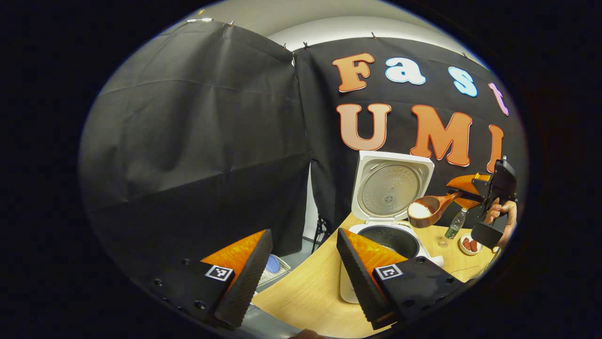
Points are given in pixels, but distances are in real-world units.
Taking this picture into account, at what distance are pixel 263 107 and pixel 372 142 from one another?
65.3 cm

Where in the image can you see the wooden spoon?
[425,210]

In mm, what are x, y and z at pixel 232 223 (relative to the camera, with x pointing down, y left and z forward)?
(263, 312, 597)

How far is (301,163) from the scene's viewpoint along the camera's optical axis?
1022 millimetres

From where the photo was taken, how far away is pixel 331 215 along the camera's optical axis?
1.209 m

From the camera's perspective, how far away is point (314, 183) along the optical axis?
1181 mm

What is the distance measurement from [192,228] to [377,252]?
0.593 meters

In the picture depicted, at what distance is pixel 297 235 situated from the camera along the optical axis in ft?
4.130

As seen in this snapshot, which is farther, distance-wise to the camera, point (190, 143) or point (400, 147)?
point (400, 147)

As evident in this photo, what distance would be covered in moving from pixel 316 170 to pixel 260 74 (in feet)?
2.816

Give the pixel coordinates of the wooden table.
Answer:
(305, 292)

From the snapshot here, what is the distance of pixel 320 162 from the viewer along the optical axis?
3.676 ft

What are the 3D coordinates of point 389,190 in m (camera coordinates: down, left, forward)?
(0.062, -0.273, 0.403)

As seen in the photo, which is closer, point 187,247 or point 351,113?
point 187,247

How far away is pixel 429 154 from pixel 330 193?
78.7cm

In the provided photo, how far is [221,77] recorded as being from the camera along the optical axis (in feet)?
1.496

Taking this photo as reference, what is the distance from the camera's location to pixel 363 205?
44.7cm

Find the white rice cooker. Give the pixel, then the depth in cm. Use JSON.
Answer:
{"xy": [390, 236], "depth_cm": 42.4}

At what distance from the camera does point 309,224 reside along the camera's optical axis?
1394mm

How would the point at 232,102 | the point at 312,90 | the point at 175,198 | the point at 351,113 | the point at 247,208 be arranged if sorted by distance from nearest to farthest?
1. the point at 175,198
2. the point at 232,102
3. the point at 247,208
4. the point at 351,113
5. the point at 312,90
